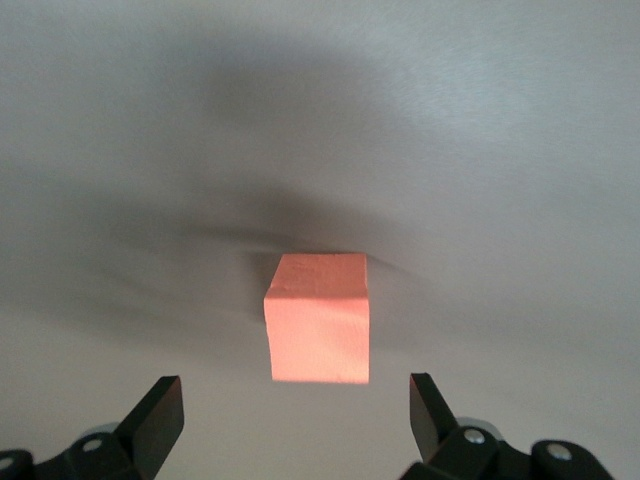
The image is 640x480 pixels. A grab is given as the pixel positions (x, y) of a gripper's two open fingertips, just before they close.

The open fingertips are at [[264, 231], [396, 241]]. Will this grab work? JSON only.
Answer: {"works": false, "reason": "misses"}

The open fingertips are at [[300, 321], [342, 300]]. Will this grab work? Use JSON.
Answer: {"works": false, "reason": "too_narrow"}

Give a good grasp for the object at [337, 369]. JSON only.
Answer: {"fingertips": [[260, 314], [386, 314]]}

